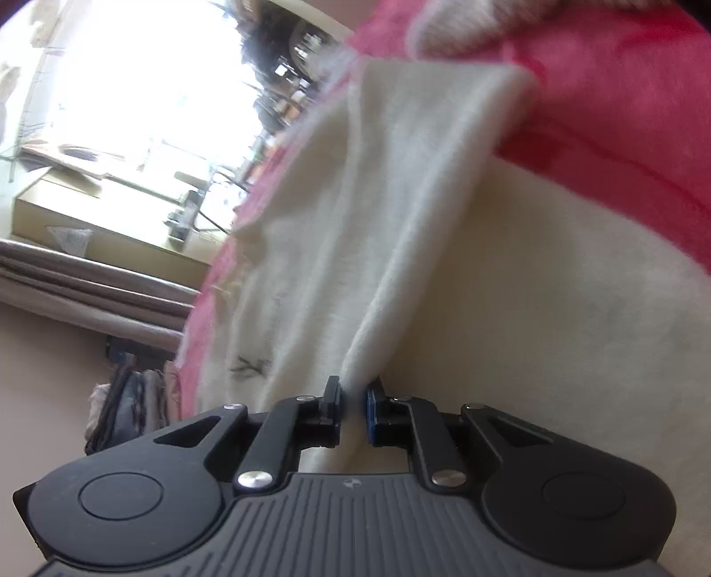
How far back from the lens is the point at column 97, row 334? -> About 137 cm.
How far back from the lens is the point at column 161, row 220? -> About 192 cm.
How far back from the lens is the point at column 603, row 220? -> About 9 cm.
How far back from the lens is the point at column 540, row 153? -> About 11 cm.
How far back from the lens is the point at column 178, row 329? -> About 150 cm.
